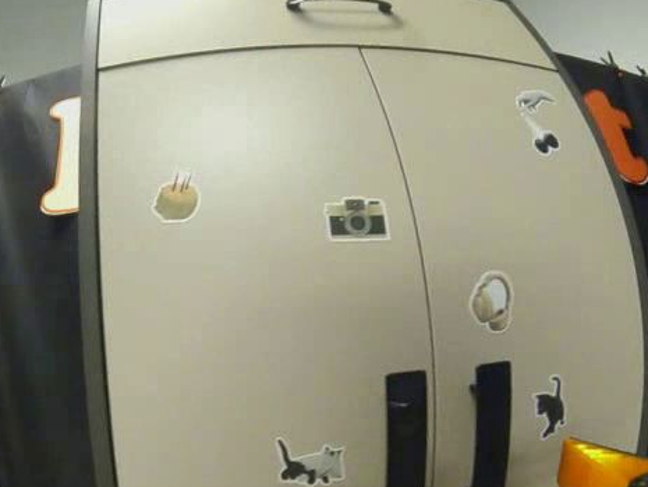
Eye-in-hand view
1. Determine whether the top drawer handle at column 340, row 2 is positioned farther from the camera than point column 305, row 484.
Yes.
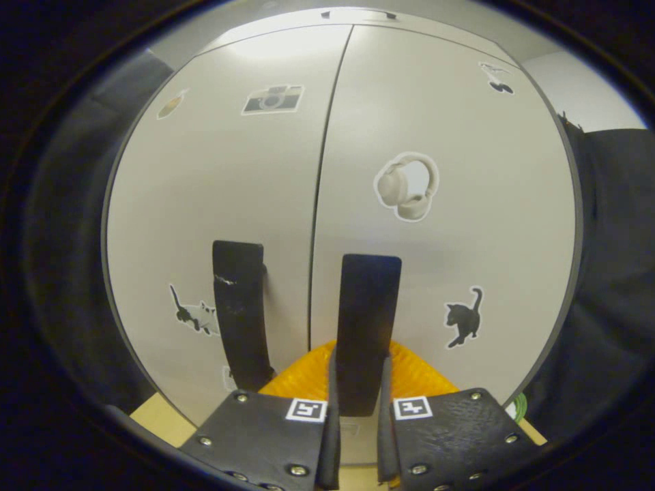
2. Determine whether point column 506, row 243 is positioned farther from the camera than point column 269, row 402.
Yes.
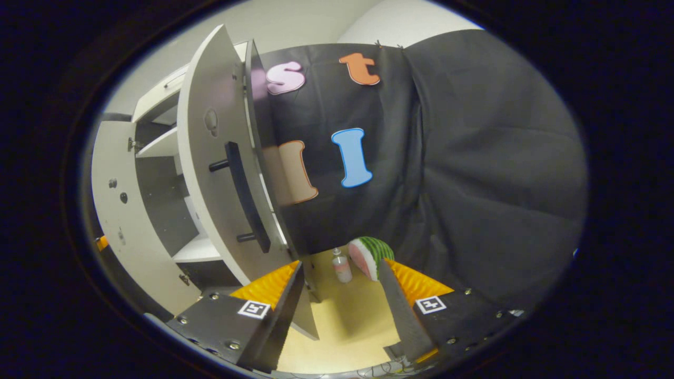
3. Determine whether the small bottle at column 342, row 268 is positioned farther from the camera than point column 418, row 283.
Yes.
